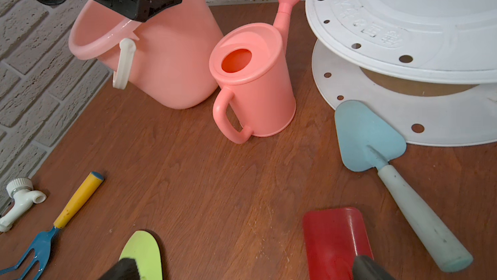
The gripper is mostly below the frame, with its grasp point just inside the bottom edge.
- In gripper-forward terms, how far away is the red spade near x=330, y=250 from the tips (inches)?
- About 4.1 in.
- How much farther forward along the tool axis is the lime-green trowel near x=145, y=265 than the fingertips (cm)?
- About 14.3 cm.
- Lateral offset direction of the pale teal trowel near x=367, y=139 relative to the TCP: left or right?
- Right.
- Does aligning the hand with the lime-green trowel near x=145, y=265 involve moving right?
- No.
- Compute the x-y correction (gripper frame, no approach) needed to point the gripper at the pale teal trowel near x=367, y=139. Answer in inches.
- Right 5.9 in, down 1.4 in.
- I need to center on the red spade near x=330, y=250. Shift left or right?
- Right.
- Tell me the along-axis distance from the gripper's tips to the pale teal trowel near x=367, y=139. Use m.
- About 0.192 m.
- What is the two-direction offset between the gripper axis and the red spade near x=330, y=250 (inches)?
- Right 3.4 in, down 4.4 in.
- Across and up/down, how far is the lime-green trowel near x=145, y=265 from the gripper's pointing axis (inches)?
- Left 5.6 in, down 7.5 in.
